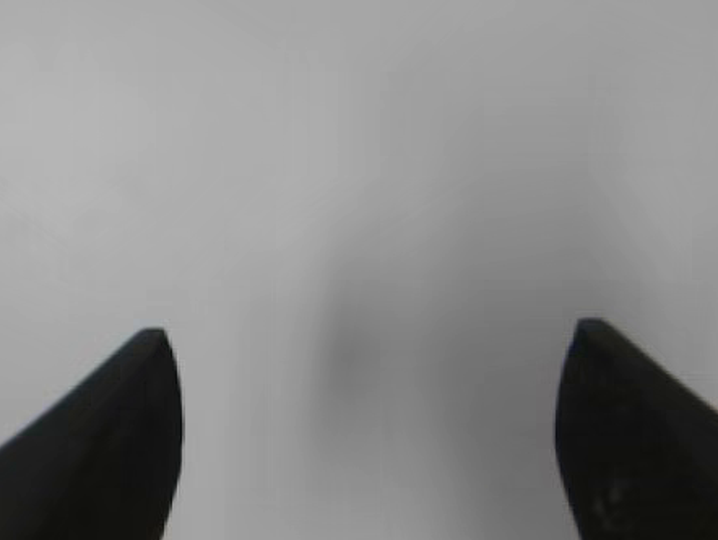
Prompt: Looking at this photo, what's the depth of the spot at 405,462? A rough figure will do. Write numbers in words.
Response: two hundred fifty-four millimetres

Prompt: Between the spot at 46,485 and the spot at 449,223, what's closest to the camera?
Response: the spot at 46,485

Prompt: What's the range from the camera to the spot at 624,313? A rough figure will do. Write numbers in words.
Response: two hundred fifty-eight millimetres

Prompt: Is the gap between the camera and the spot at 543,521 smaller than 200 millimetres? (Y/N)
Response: N

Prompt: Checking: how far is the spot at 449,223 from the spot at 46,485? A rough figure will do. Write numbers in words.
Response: one hundred eighty millimetres

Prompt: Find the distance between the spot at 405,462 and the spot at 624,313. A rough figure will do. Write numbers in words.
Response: eighty-five millimetres

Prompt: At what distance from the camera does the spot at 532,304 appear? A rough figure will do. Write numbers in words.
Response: two hundred fifty-three millimetres

